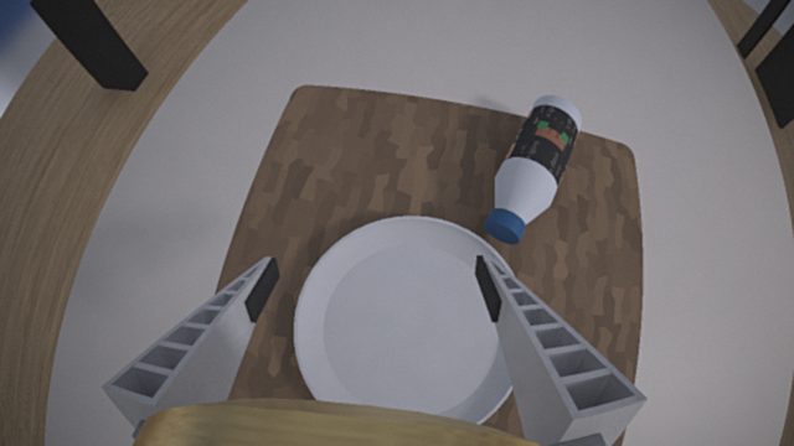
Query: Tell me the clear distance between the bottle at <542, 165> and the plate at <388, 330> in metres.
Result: 0.009
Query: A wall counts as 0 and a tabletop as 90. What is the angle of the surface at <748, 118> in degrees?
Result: 90
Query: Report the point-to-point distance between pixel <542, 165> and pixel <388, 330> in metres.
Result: 0.172
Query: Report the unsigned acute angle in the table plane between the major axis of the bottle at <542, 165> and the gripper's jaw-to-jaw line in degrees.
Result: 57
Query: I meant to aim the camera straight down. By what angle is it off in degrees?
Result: 20
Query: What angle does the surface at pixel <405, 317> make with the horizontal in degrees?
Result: 0
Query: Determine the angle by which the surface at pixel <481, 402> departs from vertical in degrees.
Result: 55
